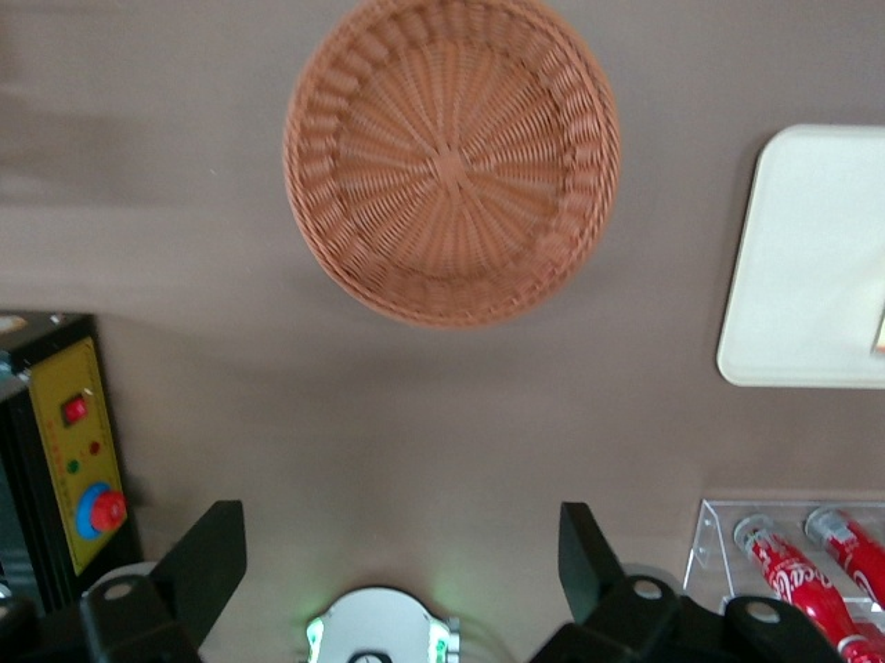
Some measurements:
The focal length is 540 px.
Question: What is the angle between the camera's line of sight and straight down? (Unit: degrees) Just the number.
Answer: 19

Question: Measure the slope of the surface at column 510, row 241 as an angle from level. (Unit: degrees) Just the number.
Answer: 2

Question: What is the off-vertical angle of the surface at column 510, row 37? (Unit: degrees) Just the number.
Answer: 29

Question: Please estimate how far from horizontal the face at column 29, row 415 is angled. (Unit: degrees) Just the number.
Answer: 88

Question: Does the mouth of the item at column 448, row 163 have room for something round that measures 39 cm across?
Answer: No.

